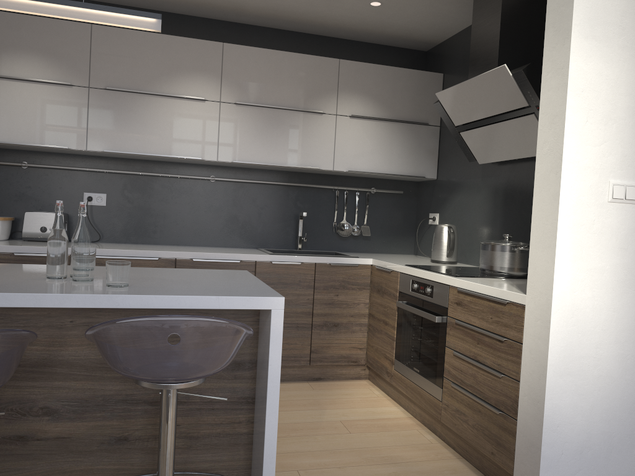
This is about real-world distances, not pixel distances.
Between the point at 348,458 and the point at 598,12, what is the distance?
2120 millimetres

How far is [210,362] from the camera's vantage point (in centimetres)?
151

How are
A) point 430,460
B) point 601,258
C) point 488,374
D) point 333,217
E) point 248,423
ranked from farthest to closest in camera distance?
point 333,217 > point 430,460 > point 488,374 > point 601,258 > point 248,423

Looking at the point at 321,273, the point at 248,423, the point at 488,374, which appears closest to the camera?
the point at 248,423

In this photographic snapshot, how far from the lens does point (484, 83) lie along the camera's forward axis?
294 centimetres

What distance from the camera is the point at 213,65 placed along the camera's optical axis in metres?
3.68

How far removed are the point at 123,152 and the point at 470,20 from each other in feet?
8.12

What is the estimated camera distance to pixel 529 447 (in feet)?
6.94

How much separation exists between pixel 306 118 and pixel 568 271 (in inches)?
90.5

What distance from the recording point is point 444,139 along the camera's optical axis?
4.08 metres

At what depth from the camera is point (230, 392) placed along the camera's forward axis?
1923mm

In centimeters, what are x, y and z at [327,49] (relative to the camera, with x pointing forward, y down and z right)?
(421, -145, 8)

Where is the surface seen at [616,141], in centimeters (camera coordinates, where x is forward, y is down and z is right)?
(207, -37, 113)

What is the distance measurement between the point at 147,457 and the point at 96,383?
31 cm

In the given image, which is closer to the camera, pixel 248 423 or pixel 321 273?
pixel 248 423

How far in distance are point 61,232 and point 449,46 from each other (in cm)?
321

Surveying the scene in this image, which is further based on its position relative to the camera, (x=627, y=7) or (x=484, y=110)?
(x=484, y=110)

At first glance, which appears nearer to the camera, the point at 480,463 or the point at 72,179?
the point at 480,463

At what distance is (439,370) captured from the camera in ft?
9.22

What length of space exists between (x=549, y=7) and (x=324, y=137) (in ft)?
6.55

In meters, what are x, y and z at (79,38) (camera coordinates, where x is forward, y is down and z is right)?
(3.45, -1.25, -1.49)

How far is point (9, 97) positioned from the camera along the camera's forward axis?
3356 millimetres

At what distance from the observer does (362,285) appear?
375 centimetres
